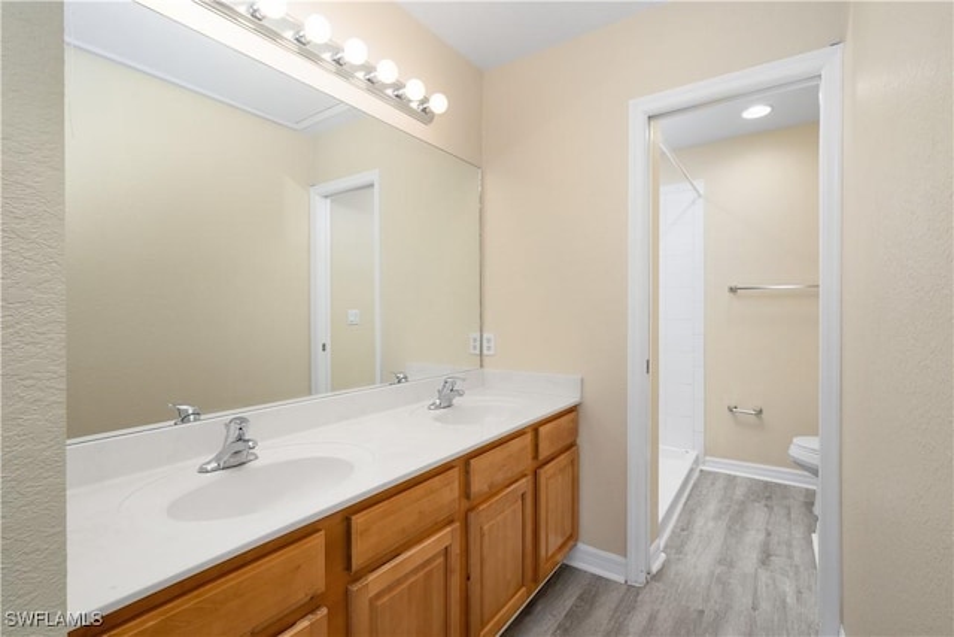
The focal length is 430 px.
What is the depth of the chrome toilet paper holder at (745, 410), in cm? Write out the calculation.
Edge pixels: (726, 409), (763, 412)
Actual size ≈ 26.5 cm
Size in pixels = √((763 − 726)² + (412 − 409)²) = 37 px
Distance = focal length × actual size ÷ size in pixels = 430 × 26.5 ÷ 37 = 308.0 cm
